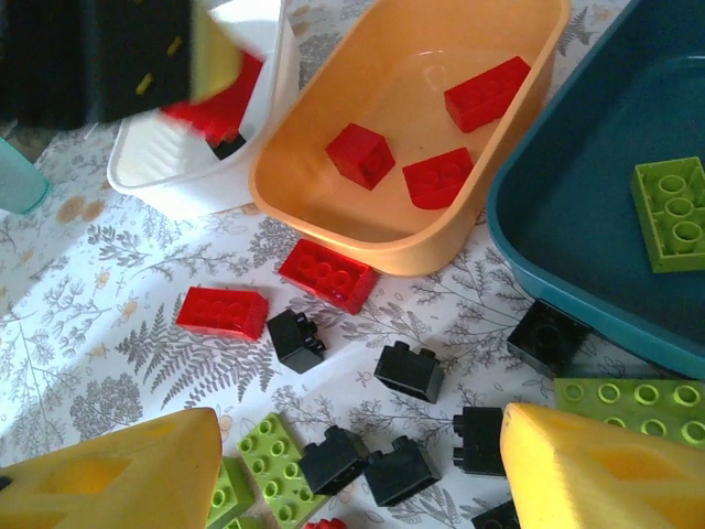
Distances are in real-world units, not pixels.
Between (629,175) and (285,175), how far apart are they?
240 mm

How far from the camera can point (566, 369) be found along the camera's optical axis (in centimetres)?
22.9

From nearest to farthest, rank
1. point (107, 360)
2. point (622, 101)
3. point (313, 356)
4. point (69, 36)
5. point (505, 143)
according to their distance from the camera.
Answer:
point (69, 36) → point (505, 143) → point (313, 356) → point (622, 101) → point (107, 360)

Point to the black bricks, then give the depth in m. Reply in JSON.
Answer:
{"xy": [408, 371], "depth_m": 0.237}

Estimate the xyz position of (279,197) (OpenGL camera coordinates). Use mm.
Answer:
(-58, 50, -326)

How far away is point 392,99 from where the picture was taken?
38.5cm

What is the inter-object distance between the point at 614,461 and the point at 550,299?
0.16 m

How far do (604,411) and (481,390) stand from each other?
0.06 meters

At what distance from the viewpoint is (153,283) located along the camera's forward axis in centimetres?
38.3

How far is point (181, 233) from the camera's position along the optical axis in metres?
0.40

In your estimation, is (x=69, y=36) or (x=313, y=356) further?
(x=313, y=356)

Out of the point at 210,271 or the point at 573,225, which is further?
the point at 210,271

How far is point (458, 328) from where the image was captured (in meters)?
0.27

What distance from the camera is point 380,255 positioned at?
244mm

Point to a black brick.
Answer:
(228,144)

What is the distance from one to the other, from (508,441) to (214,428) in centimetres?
6.2

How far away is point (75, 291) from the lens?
0.41m

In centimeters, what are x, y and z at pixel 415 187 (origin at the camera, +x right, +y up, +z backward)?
(4.2, 5.4, -30.4)

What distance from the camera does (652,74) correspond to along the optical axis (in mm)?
304
